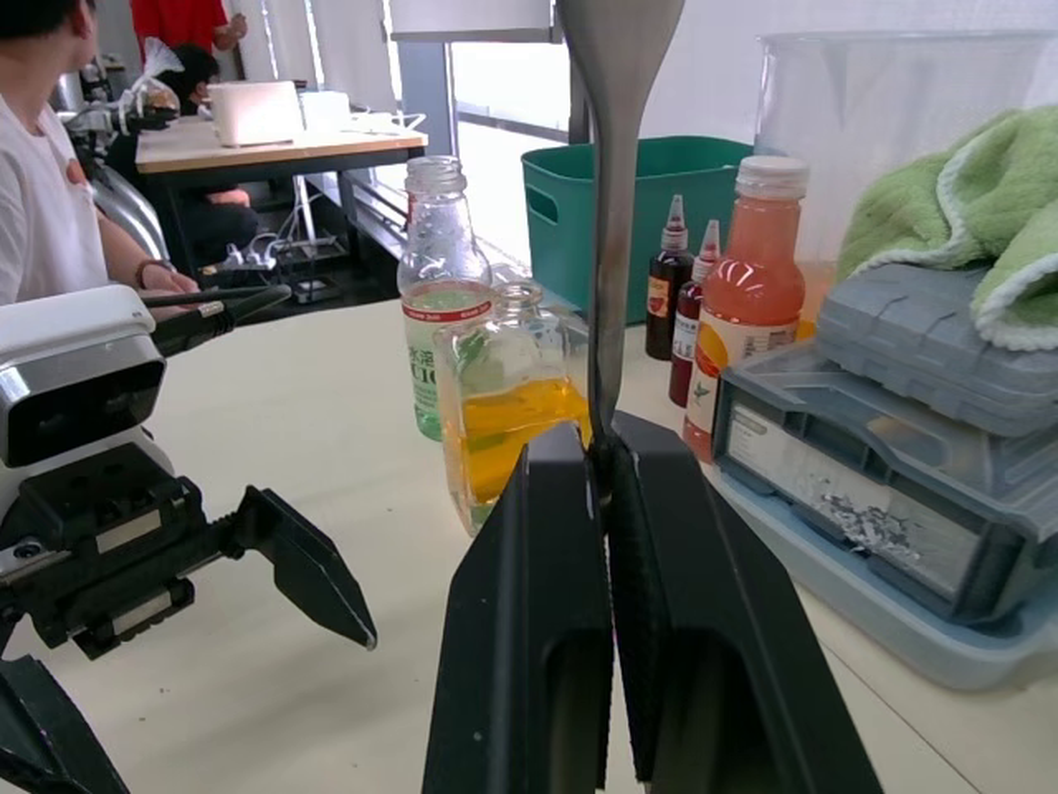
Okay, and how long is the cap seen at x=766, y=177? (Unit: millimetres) 37
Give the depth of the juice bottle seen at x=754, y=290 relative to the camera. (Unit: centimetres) 39.4
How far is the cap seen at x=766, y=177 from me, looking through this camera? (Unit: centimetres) 37.2
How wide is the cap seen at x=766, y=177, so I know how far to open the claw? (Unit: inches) 1.0
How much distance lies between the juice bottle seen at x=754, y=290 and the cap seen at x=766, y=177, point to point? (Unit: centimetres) 6.5
